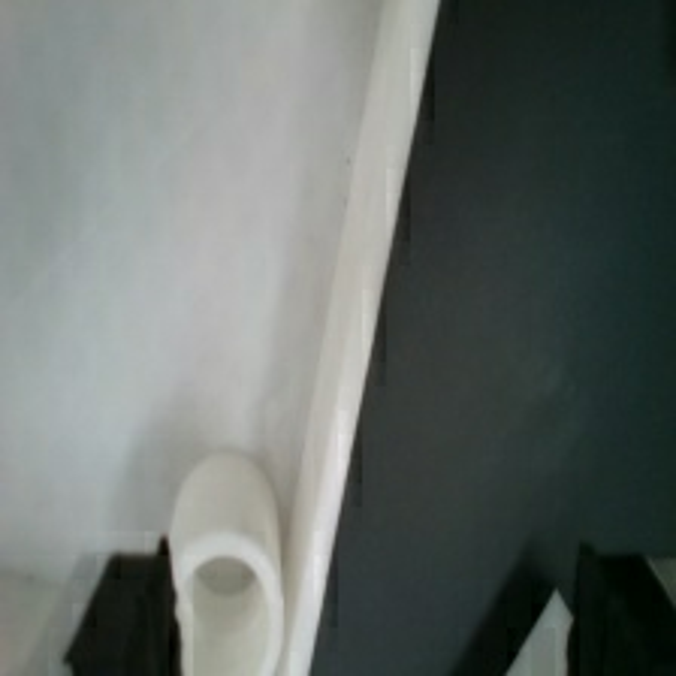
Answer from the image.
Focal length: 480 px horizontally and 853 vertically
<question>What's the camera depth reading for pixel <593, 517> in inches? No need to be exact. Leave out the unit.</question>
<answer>7</answer>
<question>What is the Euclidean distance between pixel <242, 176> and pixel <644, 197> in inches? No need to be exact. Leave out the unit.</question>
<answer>5</answer>
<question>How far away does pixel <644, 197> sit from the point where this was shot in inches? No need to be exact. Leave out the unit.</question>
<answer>6</answer>
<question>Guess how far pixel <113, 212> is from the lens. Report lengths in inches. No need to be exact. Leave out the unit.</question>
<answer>5</answer>
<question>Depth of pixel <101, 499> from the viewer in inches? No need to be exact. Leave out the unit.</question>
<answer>6</answer>
